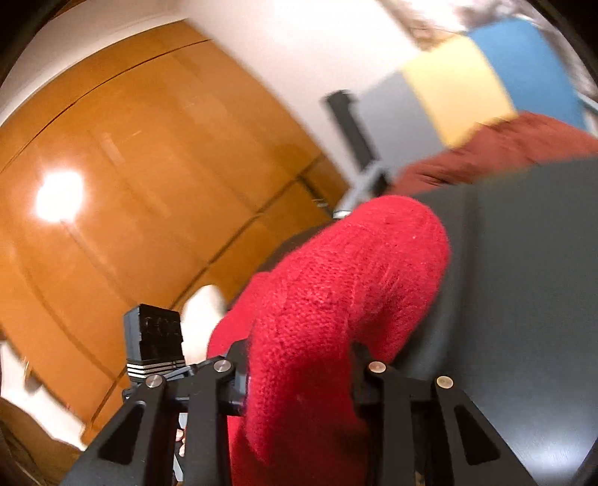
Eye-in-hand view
**i need the depth for point column 253, row 267
Report lengths in centimetres.**
Around 121.2 cm.

**What's the length of the vector from the glossy wooden wardrobe seen at column 130, row 186 to point column 138, row 336 (centimetres)?**
I get 104.3 cm.

**When you look at this photo, can you tell me which of the two, point column 442, row 343 or the glossy wooden wardrobe seen at column 130, row 186, is positioned farther away from the camera that took it?**
The glossy wooden wardrobe seen at column 130, row 186.

